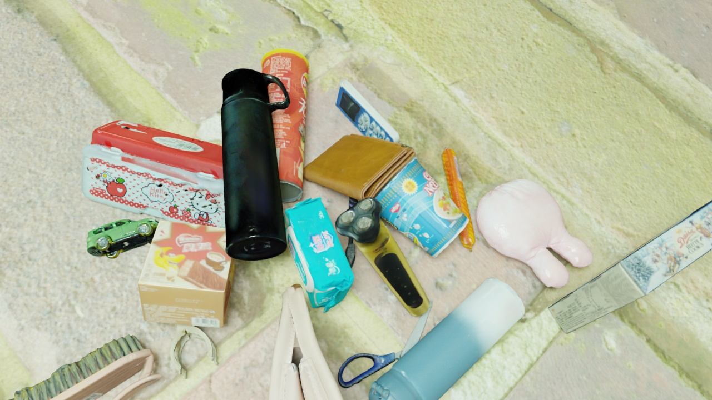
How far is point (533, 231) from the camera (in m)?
0.671
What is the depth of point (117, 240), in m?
0.628
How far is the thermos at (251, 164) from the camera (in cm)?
62.1
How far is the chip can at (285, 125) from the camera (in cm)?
71.8
